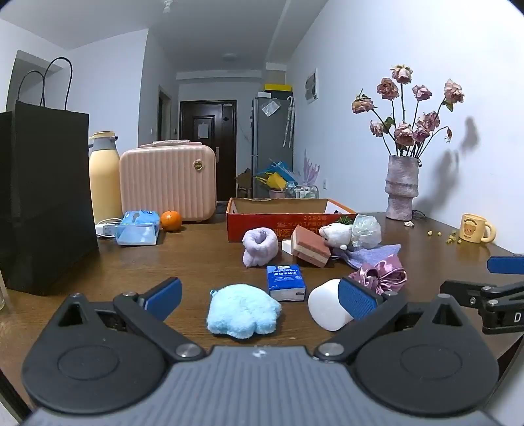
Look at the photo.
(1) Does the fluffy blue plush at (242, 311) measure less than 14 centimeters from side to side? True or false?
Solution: True
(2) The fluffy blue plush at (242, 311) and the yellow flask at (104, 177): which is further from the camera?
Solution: The yellow flask
